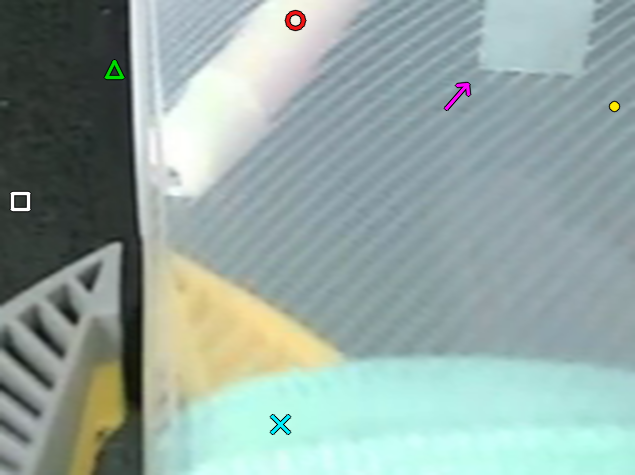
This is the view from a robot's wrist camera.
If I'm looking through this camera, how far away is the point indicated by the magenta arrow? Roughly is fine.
22 cm.

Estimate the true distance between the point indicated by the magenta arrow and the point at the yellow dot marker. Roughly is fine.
3 cm.

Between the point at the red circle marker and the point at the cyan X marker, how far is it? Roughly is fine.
14 cm.

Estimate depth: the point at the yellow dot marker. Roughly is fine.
22 cm.

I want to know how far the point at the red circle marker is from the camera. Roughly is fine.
22 cm.

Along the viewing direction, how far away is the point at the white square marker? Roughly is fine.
27 cm.

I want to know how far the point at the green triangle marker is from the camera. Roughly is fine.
26 cm.

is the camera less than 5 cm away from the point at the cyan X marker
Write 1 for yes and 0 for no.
0

